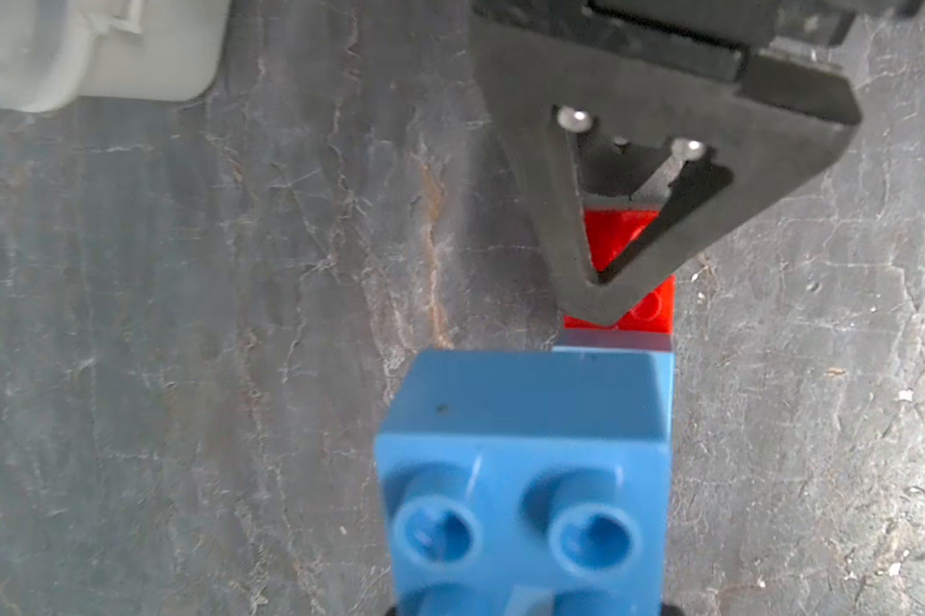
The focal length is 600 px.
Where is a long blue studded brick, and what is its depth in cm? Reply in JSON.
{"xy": [522, 442], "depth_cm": 6.3}
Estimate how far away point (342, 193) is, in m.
0.247
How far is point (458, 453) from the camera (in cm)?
6.4
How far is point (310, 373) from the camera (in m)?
0.266
